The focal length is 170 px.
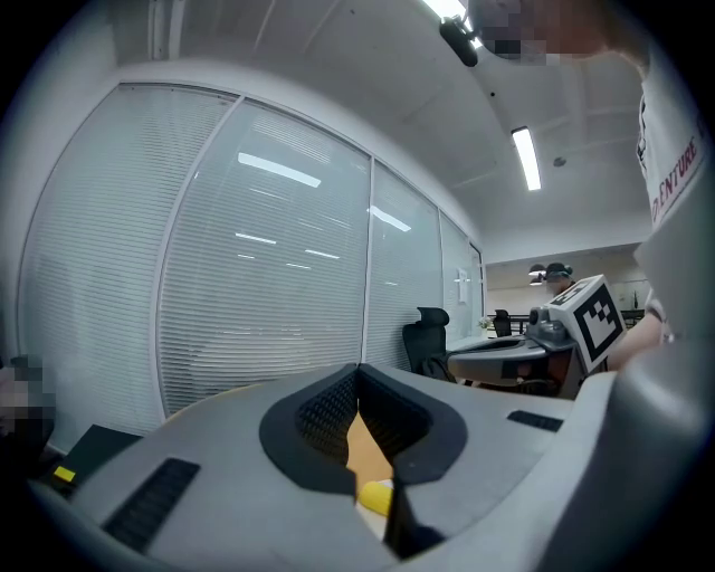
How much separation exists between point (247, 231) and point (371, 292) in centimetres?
78.3

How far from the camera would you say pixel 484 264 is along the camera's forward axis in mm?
3011

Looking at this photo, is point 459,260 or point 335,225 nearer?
point 335,225

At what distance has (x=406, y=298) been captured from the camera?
4.258 feet

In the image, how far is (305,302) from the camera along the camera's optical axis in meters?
0.839

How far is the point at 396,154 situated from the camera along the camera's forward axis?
58.00 inches

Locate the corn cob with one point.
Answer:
(375, 496)

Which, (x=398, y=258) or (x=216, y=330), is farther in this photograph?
(x=398, y=258)

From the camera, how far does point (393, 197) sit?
1334mm

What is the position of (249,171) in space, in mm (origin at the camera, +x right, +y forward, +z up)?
(-558, 689, 581)

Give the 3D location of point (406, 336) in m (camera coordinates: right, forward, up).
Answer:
(0.344, 1.144, -0.379)

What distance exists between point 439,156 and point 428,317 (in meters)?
2.593

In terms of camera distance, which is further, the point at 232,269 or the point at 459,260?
the point at 459,260

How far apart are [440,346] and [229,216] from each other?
65.36 inches

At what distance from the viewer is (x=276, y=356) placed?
0.725 metres

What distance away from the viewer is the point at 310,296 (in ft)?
2.808

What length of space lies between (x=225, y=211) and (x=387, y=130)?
1.854 meters

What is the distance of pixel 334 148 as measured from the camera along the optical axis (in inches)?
40.10
